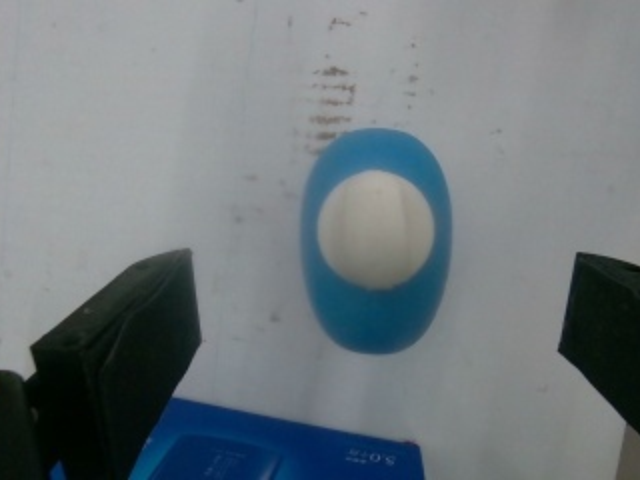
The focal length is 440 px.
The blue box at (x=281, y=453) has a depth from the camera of 11 in.
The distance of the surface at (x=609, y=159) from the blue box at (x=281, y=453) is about 12 in.
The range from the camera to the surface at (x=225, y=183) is 13 in.
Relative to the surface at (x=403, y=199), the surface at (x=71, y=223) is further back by 9 in.
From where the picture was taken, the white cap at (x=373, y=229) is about 5 in away.
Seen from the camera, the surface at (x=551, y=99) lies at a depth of 11 in.
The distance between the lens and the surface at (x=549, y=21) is 11 in.
